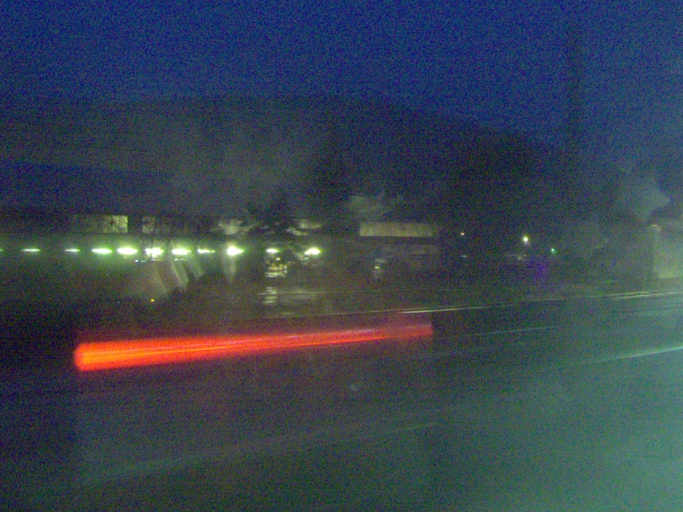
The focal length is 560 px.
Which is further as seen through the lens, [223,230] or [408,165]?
[408,165]

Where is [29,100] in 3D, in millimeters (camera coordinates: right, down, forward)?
(-1054, -505, 1857)

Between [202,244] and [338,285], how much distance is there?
0.57 m

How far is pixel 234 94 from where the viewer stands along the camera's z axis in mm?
2192

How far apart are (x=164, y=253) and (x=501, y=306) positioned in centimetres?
634

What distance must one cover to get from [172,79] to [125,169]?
37cm

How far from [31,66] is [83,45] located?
6.7 inches

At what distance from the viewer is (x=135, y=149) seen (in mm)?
2035

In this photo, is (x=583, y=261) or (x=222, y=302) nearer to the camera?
(x=222, y=302)

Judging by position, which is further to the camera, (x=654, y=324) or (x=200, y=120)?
(x=654, y=324)

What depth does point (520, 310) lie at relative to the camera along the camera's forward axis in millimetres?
7994

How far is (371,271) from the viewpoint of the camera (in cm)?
262

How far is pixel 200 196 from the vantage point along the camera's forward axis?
2.18 m

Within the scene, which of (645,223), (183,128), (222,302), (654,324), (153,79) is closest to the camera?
(153,79)

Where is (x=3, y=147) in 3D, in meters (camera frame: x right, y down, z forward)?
(-1.11, -0.34, 1.80)

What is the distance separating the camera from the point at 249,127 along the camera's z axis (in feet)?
7.46

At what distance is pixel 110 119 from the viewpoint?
2021mm

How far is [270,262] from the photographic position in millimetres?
2239

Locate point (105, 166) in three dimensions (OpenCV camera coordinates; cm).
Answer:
(-87, -32, 204)

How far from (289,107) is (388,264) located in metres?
0.81

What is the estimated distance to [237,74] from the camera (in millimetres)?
2095

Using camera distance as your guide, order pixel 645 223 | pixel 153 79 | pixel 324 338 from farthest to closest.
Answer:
pixel 645 223, pixel 324 338, pixel 153 79

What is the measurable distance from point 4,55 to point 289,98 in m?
1.02
